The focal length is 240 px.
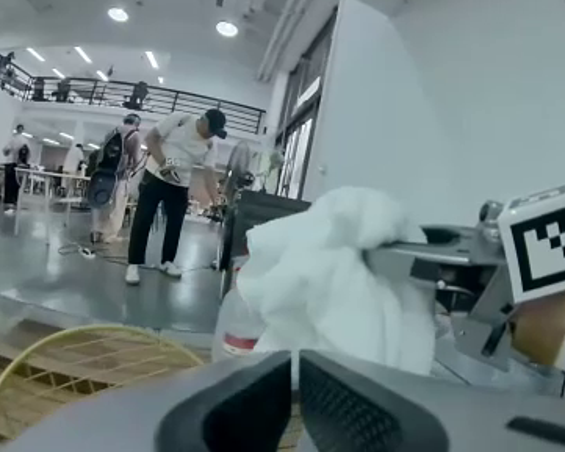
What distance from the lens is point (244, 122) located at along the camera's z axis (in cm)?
654.6

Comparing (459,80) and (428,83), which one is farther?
(428,83)

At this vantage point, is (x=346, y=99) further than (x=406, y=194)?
Yes

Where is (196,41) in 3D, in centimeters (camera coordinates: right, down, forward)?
(-233.9, -496.1, 527.8)

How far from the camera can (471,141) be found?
2.567ft

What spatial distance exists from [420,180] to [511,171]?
45.2 centimetres

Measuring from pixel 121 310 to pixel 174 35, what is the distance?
6.924m

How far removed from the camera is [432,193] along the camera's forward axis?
966 mm

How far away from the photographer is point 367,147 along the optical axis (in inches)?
60.88

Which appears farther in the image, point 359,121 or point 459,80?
point 359,121

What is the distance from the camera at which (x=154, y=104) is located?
19.300 feet

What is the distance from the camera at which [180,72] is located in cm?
577.0

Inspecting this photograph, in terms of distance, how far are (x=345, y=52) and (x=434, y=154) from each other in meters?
1.821

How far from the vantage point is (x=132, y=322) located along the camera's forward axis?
118.7cm

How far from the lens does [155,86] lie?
5722 mm

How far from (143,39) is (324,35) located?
476.7 cm

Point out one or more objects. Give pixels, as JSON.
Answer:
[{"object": "held towel", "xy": [331, 269]}]

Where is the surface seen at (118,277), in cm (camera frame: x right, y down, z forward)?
(-137.5, 41.8, 173.1)
